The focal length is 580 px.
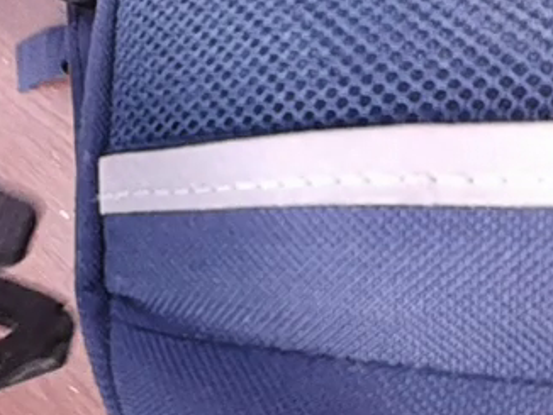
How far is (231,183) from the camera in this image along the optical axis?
0.252 feet

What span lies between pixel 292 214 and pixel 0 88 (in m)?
0.26

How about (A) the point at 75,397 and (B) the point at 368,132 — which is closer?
(B) the point at 368,132

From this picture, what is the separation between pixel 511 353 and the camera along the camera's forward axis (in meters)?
0.06

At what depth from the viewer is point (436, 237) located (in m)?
0.07

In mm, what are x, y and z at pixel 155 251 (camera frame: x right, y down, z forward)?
(-18, 6, 83)

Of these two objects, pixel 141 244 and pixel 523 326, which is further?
pixel 141 244

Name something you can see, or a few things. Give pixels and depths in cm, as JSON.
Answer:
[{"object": "bag", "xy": [452, 202], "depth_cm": 6.5}]

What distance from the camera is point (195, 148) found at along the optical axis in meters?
0.08

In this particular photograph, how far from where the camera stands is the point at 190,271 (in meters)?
0.08

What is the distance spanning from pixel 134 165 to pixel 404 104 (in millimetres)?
40

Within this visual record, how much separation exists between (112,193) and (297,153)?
0.100 ft

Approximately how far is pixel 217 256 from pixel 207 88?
2.3 cm

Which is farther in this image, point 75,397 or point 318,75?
point 75,397

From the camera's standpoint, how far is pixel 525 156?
0.205ft

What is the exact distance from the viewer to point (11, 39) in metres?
0.27

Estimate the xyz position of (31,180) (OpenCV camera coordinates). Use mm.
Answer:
(-121, -15, 267)

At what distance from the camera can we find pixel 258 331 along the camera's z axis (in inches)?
2.96
